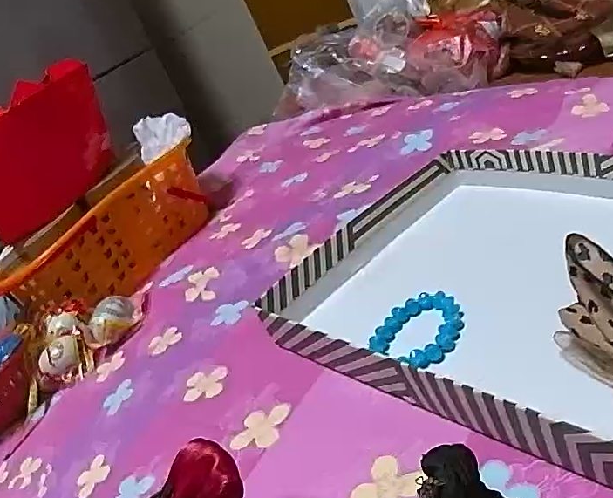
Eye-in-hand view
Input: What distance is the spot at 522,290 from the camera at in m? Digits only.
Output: 0.305
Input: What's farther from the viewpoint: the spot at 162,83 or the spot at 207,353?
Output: spot at 162,83
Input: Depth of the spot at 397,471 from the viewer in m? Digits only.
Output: 0.236
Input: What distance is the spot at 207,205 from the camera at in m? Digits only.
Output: 0.769
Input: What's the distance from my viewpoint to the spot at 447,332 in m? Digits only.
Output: 0.293
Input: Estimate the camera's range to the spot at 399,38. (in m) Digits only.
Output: 1.020
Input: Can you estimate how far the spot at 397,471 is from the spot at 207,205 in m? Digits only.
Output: 0.590
